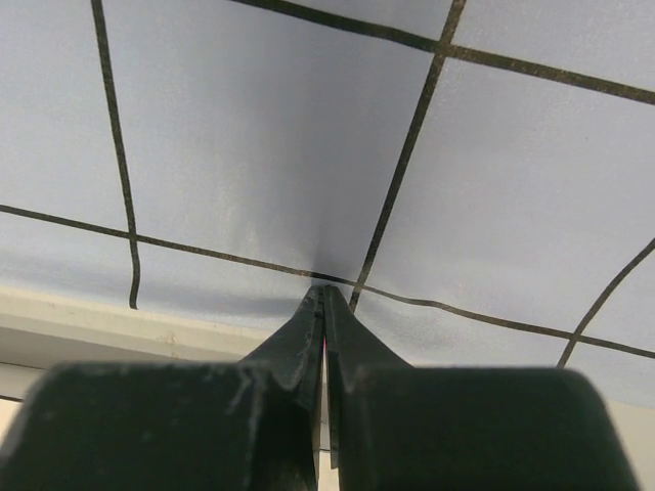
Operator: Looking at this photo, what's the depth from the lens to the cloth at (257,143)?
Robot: 4.6 inches.
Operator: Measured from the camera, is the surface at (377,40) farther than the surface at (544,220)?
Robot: Nope.
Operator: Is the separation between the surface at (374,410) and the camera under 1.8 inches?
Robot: Yep.
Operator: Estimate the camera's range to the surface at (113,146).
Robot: 4.8 inches.
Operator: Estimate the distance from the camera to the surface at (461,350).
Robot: 6.2 inches.
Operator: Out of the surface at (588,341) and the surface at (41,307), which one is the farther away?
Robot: The surface at (41,307).
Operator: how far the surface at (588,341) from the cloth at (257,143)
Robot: 5.5 inches.
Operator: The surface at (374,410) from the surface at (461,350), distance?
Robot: 5.3 inches.
